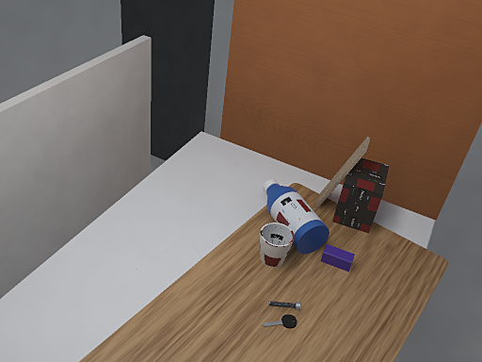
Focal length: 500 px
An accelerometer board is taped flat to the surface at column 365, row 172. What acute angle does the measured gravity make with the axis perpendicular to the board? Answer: 0 degrees
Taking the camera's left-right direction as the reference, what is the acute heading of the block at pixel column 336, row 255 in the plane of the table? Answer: 23 degrees
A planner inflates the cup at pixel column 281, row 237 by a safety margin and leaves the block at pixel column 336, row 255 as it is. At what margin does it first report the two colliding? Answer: 58 millimeters
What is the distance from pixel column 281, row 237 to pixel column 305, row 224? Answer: 46 millimeters
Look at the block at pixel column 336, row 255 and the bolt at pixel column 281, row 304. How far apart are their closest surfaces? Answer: 106 millimeters
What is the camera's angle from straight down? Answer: 53 degrees
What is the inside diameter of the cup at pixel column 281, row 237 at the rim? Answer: 50 millimeters
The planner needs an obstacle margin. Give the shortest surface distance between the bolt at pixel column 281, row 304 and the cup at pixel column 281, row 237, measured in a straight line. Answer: 72 millimeters
